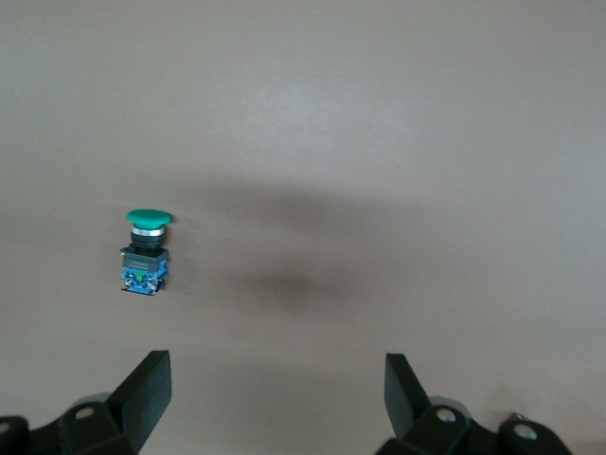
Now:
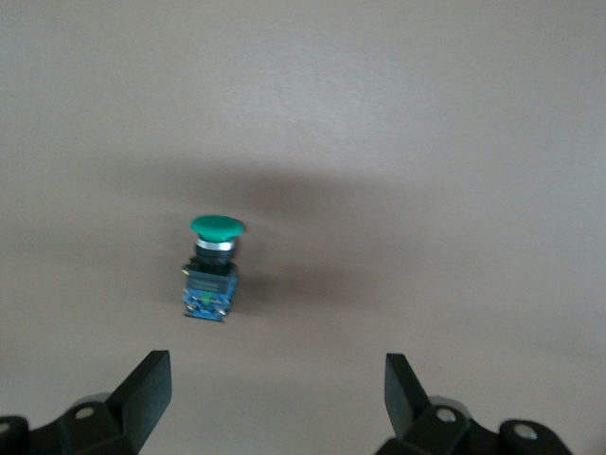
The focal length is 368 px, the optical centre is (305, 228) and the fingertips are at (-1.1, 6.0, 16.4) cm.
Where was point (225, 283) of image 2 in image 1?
[154, 263]
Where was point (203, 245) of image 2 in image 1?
[136, 232]
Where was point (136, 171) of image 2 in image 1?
[89, 171]
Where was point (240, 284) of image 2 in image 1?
[169, 265]
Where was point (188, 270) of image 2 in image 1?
[125, 252]
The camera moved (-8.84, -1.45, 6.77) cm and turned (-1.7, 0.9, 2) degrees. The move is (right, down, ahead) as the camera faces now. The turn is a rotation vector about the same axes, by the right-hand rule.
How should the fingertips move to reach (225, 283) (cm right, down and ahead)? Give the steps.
Match in image 1: (154, 263)
Lens distortion: small
Corrected for the turn = (154, 263) rotated by (1.7, -0.9, -2) degrees = (149, 258)
Shift in x = 149 - 225 = -76 px
Pixels from centre = 149 - 305 = -156 px
Depth = (focal length * move right - pixels from centre * move ahead) / shift = (368 * (-8.84) - (-156) * 6.77) / (-76) = (-3253.12 - (-1056.12)) / (-76) = -2197 / (-76) = 28.9 cm
Right of the camera = (x - centre x) * depth / focal length = (225 - 305) * 28.9 / 368 = -6.3 cm
Down from the camera = (y - centre y) * depth / focal length = (283 - 228) * 28.9 / 368 = 4.3 cm
From the fingertips = (right, down, depth) - fingertips = (-6.3, 4.3, 28.9) - (-1.1, 6.0, 16.4) = (-5.2, -1.7, 12.5) cm
Between the fingers? no
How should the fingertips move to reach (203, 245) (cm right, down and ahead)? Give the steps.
Match in image 1: (136, 232)
Lens distortion: small
Corrected for the turn = (136, 232) rotated by (1.7, -0.9, -2) degrees = (129, 227)
Shift in x = 129 - 203 = -74 px
Pixels from centre = 129 - 305 = -176 px
Depth = (focal length * move right - pixels from centre * move ahead) / shift = (368 * (-8.84) - (-176) * 6.77) / (-74) = (-3253.12 - (-1191.52)) / (-74) = -2061.6 / (-74) = 27.9 cm
Right of the camera = (x - centre x) * depth / focal length = (203 - 305) * 27.9 / 368 = -7.7 cm
Down from the camera = (y - centre y) * depth / focal length = (245 - 228) * 27.9 / 368 = 1.3 cm
From the fingertips = (right, down, depth) - fingertips = (-7.7, 1.3, 27.9) - (-1.1, 6.0, 16.4) = (-6.6, -4.7, 11.5) cm
Between the fingers? no
